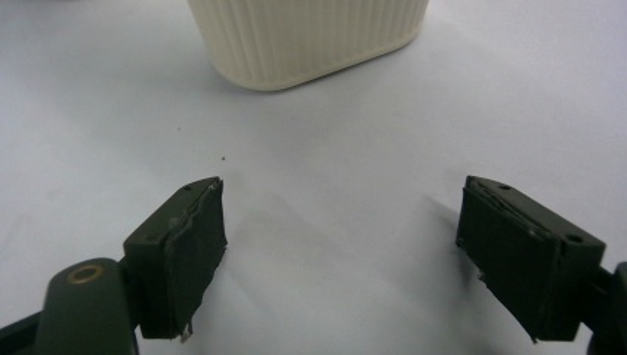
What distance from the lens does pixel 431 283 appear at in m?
0.098

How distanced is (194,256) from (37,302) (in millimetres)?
69

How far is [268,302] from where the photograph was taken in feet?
0.320

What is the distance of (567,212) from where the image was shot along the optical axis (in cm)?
10.6

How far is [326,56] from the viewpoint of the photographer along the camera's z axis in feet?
0.412

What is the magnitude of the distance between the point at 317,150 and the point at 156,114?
0.223 ft

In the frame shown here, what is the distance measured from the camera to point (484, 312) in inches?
3.71

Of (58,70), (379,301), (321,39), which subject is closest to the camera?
(379,301)

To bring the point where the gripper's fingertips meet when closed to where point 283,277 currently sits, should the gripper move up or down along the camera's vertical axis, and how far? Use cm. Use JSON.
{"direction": "down", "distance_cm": 2.5}

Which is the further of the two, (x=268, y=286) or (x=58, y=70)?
(x=58, y=70)

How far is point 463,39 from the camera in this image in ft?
0.468

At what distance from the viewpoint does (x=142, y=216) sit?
0.365 feet

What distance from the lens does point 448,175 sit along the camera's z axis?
0.114 metres

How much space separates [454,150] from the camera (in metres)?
0.118

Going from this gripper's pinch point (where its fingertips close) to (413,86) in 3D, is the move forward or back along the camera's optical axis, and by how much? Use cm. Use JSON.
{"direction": "forward", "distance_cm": 2.0}

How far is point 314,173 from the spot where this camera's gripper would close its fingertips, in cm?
1.2

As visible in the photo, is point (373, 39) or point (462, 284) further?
point (373, 39)

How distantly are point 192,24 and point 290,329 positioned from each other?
0.142m

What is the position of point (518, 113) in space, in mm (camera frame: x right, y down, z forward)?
(80, -25, 124)

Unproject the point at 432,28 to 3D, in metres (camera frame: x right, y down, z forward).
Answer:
(0.055, -0.068, 0.146)

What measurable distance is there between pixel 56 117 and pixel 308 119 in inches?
4.10

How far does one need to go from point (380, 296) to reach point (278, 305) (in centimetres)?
3.1

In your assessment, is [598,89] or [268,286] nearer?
[268,286]

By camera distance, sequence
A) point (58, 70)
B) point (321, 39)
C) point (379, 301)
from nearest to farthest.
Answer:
point (379, 301), point (321, 39), point (58, 70)

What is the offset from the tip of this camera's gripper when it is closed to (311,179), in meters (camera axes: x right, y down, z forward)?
(-0.009, -0.006, 0.003)

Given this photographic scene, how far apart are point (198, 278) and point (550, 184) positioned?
0.384 ft

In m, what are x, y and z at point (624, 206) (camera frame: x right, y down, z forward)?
(0.104, 0.010, 0.107)
